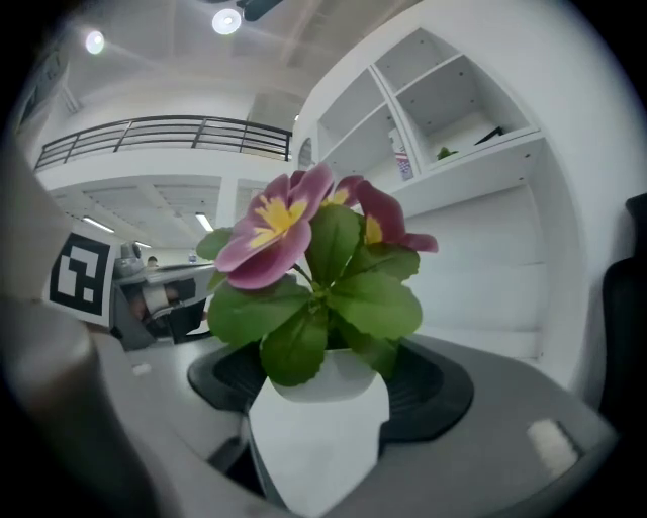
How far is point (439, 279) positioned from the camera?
48.4cm

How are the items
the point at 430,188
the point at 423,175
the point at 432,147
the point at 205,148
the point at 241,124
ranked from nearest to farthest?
the point at 423,175
the point at 430,188
the point at 432,147
the point at 205,148
the point at 241,124

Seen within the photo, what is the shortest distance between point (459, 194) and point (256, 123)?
10.666ft

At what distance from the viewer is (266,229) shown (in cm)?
6.7

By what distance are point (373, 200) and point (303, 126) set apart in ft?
8.157

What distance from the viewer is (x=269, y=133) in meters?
2.270

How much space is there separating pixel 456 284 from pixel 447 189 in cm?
32.2

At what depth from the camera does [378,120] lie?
16.37 inches

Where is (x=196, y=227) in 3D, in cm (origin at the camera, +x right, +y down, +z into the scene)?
(-298.1, -70.5, 292.1)

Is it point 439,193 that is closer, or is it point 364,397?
point 439,193

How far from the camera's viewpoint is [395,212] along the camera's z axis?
0.074 m

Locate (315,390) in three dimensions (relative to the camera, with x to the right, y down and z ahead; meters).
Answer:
(-0.005, 0.071, 0.066)

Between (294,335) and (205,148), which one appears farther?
(205,148)

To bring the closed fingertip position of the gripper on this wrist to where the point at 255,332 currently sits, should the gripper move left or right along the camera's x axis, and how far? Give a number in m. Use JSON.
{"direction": "left", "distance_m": 0.020}

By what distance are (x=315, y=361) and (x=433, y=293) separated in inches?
24.36

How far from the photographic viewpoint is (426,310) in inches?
20.57

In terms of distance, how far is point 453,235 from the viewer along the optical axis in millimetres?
439

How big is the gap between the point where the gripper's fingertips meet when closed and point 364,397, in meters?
0.621

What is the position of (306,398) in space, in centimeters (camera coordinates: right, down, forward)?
(-1.0, 7.9, 6.8)

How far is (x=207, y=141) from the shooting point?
1.704 m

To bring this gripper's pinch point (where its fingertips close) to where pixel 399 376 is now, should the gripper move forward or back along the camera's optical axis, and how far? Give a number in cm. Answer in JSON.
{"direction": "back", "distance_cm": 4.9}

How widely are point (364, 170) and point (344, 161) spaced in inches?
5.31

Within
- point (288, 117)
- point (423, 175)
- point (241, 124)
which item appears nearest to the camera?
point (423, 175)

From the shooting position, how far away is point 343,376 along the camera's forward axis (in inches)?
2.69

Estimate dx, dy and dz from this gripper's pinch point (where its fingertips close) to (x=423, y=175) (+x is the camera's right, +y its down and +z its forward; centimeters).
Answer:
(23.4, -24.1, 18.4)

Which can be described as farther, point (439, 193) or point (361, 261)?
point (439, 193)

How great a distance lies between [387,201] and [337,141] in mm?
907
